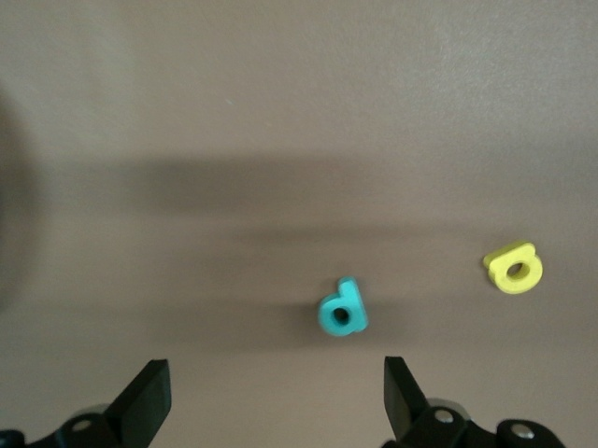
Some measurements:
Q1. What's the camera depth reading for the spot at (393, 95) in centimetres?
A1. 17.5 cm.

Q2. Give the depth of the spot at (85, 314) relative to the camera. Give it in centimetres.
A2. 22.1 cm.

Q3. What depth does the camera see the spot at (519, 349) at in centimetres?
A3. 21.0 cm.

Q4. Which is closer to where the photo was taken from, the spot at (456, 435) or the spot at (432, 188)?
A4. The spot at (456, 435).

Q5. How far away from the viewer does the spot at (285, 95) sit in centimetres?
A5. 17.8 cm.

